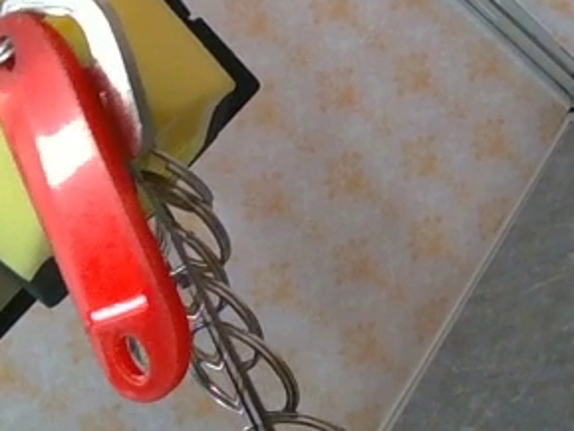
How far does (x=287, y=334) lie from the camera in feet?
2.758

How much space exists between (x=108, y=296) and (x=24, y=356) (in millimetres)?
706

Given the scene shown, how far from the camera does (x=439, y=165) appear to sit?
882 mm

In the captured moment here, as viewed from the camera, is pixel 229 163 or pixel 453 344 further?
pixel 229 163

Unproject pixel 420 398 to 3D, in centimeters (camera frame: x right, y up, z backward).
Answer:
(13.2, -18.0, -76.0)

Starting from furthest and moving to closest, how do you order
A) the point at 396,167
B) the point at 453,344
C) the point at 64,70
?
the point at 396,167
the point at 453,344
the point at 64,70

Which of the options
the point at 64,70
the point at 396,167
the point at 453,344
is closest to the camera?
the point at 64,70

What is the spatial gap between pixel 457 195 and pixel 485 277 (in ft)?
0.433

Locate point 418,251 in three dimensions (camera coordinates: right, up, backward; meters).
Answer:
(0.150, -0.041, -0.879)

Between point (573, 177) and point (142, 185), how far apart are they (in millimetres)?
718

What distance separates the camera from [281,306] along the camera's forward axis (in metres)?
0.837

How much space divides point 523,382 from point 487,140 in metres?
0.345

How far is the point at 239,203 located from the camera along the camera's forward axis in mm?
818

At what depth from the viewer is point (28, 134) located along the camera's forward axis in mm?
108

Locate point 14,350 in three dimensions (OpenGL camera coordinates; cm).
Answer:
(-25.7, -12.8, -76.4)

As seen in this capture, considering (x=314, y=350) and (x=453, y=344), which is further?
(x=314, y=350)

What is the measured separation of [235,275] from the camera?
822 millimetres

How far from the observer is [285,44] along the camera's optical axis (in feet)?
2.699

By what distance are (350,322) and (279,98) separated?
0.257m

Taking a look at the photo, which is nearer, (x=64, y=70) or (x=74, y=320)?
(x=64, y=70)

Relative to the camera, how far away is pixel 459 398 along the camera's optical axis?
2.313 feet

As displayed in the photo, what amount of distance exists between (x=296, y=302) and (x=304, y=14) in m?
0.308

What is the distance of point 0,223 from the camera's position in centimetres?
12.4
